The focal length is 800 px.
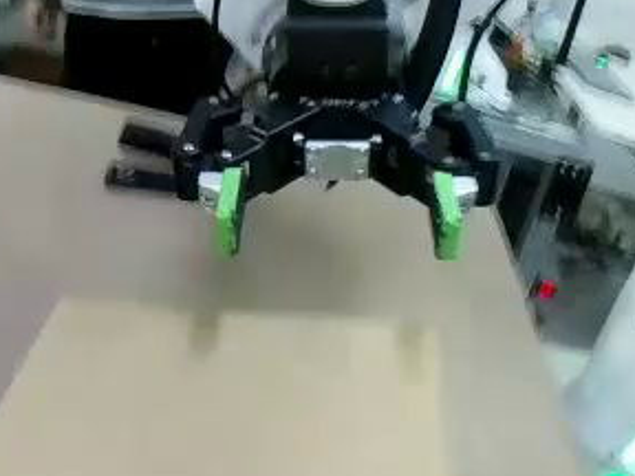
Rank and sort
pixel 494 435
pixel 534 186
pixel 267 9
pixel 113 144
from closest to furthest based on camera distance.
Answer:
pixel 267 9
pixel 494 435
pixel 113 144
pixel 534 186

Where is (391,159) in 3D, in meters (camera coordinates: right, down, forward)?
(0.036, -0.038, 0.386)

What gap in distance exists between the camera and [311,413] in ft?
1.103

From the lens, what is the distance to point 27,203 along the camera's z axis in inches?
23.86

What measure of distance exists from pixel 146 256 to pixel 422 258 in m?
0.245

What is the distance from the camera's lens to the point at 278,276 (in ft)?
1.998

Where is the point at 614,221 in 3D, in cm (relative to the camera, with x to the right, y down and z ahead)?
(120.2, -7.8, 309.5)

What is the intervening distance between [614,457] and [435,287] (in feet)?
0.858

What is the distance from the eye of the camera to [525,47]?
224.3cm

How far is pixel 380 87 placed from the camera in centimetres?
40.8

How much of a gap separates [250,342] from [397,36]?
0.182m

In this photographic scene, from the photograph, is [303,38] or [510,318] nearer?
[303,38]

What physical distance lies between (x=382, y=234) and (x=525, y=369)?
191 millimetres

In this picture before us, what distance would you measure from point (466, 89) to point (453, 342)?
1.176 m

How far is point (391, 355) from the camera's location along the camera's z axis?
38.1 centimetres

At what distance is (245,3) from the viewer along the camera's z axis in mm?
435

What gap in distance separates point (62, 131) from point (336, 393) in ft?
1.613

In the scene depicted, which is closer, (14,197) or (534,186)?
(14,197)

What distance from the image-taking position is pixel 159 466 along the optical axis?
29.2 centimetres

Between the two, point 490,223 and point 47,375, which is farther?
point 490,223

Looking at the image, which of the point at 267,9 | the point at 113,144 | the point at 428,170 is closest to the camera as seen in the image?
the point at 428,170

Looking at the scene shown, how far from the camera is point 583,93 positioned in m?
1.923

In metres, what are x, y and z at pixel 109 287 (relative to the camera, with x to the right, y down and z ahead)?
(-0.144, 0.033, 0.538)
